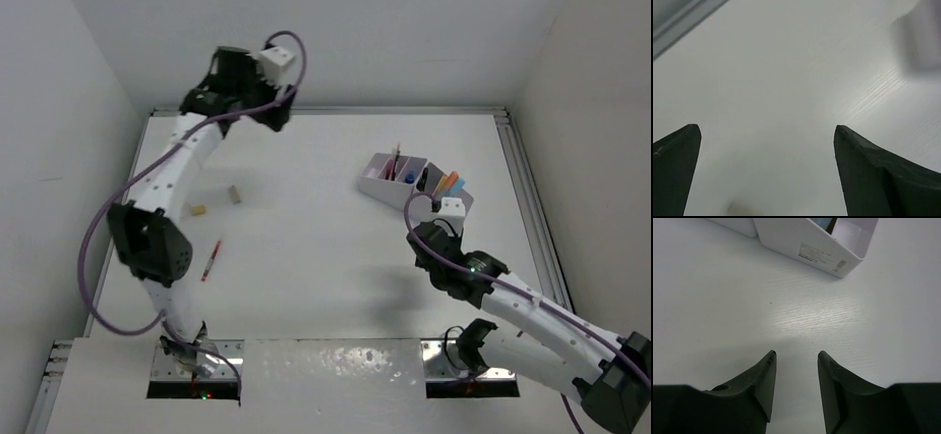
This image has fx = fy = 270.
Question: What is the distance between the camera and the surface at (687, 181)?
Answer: ~12.8 cm.

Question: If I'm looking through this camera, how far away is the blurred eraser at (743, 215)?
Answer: ~40.8 cm.

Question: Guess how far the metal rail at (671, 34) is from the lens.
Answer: ~45.3 cm.

